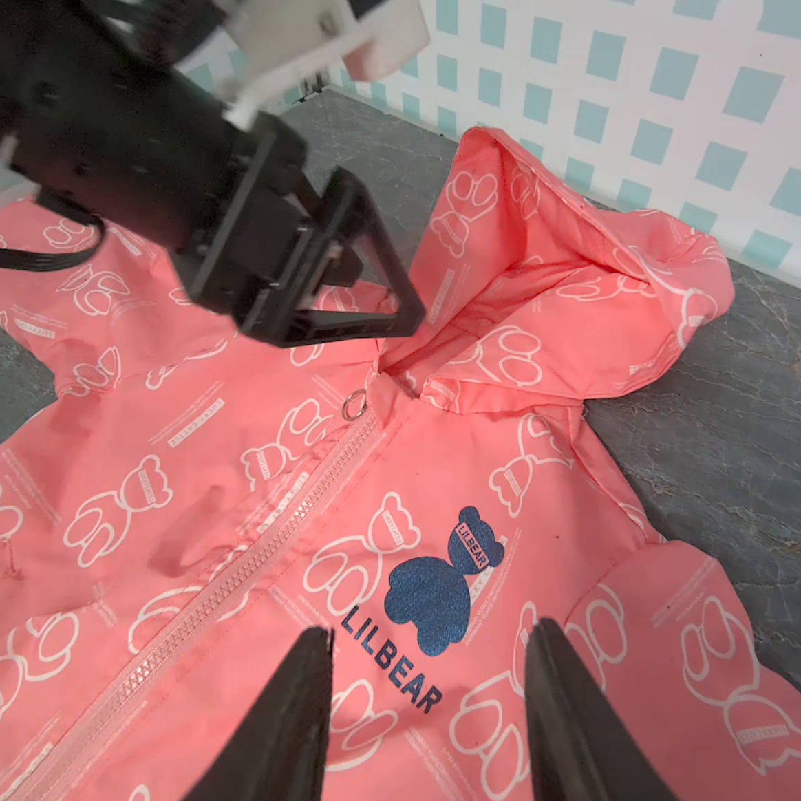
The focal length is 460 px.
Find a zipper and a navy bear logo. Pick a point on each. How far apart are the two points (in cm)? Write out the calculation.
Zipper: pixel (113, 709), depth ≈ 22.2 cm
Navy bear logo: pixel (429, 600), depth ≈ 24.4 cm
Difference in the image plane ≈ 15.8 cm
Depth difference = 24.4 − 22.2 = 2.2 cm
Distance = √(difference in the image plane² + depth difference²) = √(15.8² + 2.2²) = 16.0 cm
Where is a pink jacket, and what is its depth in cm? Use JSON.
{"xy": [26, 663], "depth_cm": 23.4}
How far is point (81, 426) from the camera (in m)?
0.316
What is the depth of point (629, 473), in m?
0.284
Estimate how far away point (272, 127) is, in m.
0.166
